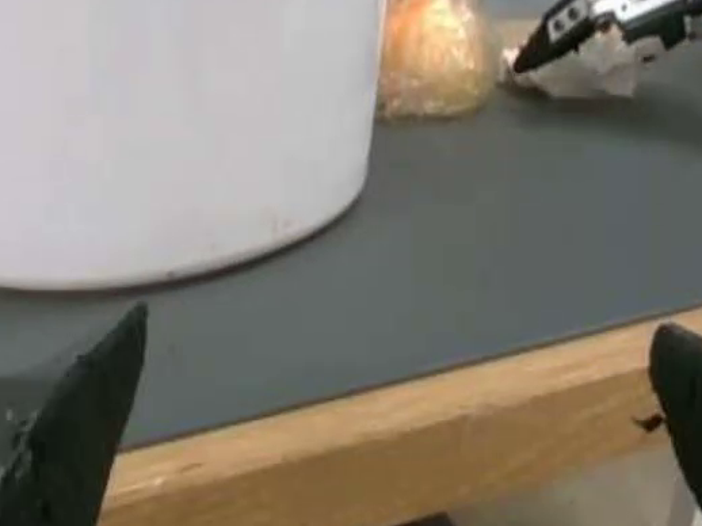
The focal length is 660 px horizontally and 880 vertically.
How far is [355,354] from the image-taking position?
0.184 m

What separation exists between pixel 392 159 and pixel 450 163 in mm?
30

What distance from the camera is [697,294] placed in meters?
0.207

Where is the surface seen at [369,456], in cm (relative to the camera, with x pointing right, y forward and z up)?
(0.5, 16.0, -3.6)

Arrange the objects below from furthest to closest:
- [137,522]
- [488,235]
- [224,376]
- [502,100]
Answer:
[502,100], [488,235], [224,376], [137,522]

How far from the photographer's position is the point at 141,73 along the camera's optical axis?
7.37 inches

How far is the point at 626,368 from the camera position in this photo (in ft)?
0.587

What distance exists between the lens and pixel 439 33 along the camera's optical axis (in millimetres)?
395

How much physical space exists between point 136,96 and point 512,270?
0.416ft

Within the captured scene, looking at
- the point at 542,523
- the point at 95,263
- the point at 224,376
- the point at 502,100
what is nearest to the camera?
the point at 224,376

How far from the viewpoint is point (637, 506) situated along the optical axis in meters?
1.363

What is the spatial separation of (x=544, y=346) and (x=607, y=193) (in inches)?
4.74

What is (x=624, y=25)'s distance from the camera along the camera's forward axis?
383mm

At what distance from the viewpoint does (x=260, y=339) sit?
19.2 centimetres

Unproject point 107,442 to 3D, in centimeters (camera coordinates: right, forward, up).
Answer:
(-4.1, 10.9, -2.3)

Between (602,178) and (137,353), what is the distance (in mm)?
242

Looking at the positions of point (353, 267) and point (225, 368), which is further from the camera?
point (353, 267)

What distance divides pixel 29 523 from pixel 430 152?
0.282 meters

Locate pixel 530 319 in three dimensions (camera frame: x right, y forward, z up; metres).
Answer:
(0.054, 0.199, -0.013)

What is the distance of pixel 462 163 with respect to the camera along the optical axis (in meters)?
0.326

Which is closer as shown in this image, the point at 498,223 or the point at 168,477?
the point at 168,477

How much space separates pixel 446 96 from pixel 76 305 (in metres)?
0.246

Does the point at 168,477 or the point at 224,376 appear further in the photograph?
the point at 224,376
